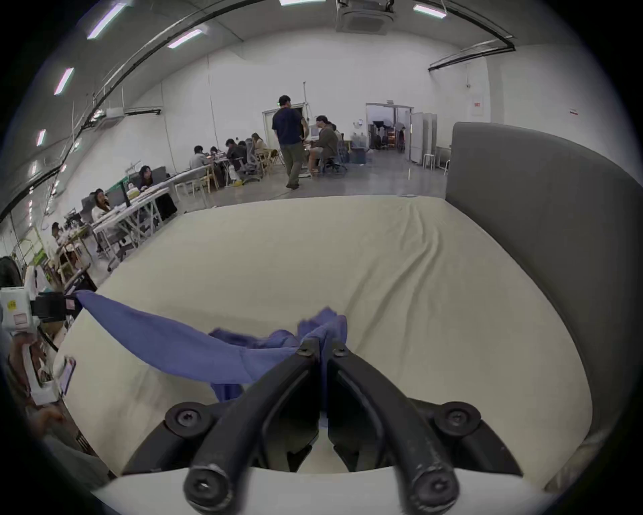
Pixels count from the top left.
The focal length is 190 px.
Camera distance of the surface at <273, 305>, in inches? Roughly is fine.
18

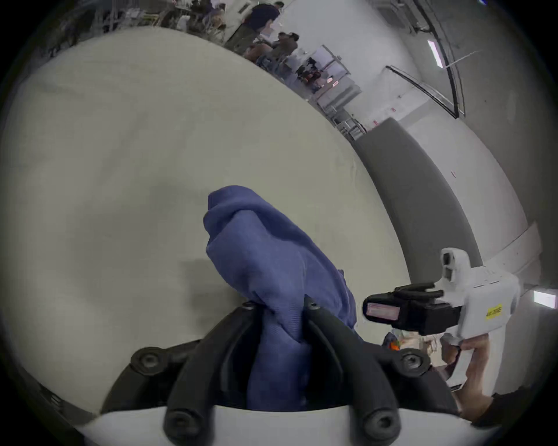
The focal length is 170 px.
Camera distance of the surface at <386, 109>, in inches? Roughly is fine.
219

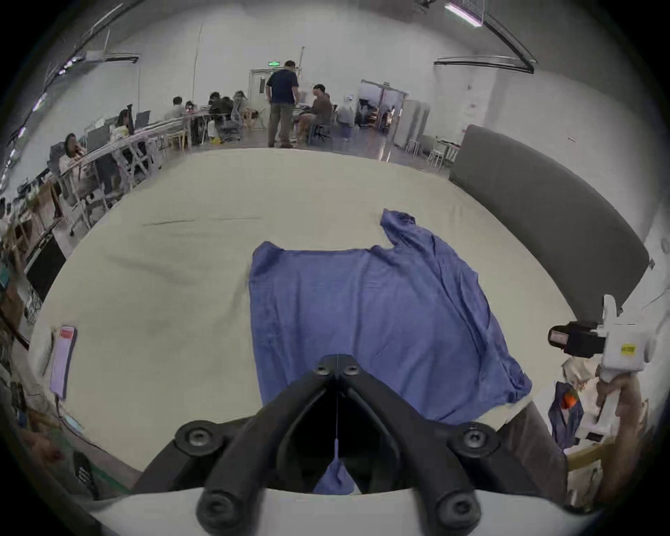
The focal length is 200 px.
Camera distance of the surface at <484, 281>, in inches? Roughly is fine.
18

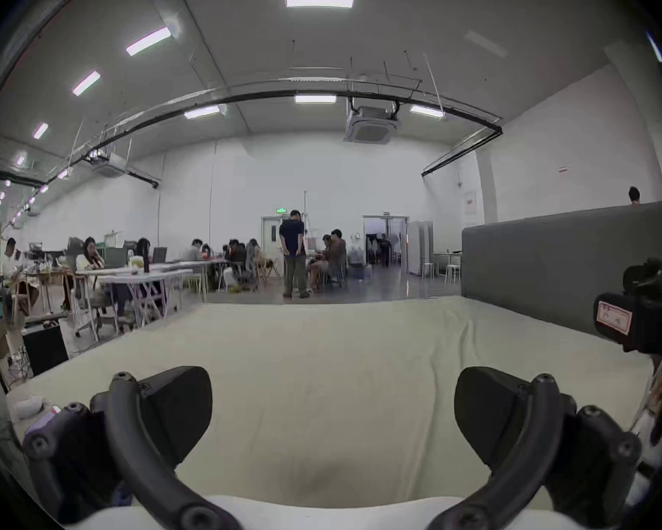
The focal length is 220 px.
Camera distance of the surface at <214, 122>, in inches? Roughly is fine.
220

